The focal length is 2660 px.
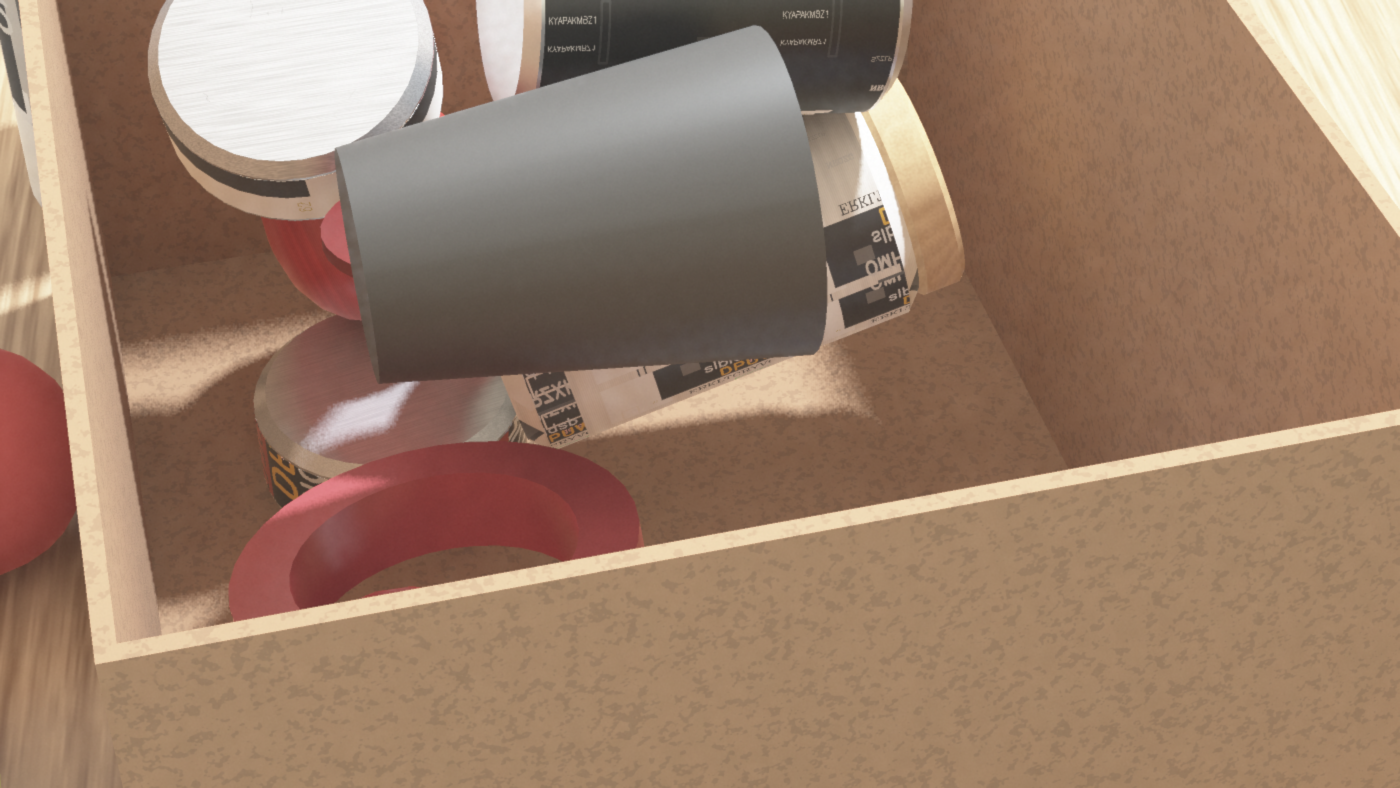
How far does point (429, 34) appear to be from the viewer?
2.598 feet

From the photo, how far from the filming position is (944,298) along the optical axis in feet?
3.035

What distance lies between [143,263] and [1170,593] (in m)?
0.479

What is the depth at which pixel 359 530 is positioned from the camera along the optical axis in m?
0.721

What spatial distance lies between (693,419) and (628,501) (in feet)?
0.599

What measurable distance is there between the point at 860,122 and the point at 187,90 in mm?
198

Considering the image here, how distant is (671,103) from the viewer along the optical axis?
65.3cm

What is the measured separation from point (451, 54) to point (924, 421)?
0.205 metres

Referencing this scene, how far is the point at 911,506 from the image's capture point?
21.08 inches

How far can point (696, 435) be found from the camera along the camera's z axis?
2.864ft

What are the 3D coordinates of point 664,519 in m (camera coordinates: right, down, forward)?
(-0.011, 0.040, 0.844)

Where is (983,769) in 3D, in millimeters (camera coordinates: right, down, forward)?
(63, 84, 593)

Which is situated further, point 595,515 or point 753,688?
point 595,515

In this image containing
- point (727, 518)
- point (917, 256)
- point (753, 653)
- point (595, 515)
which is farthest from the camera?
point (727, 518)

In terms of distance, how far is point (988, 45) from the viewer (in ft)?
2.845

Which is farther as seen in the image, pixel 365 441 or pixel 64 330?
pixel 365 441

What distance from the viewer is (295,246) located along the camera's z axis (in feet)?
2.696

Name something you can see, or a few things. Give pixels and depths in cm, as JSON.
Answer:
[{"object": "cup", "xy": [594, 223], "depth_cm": 64.4}]
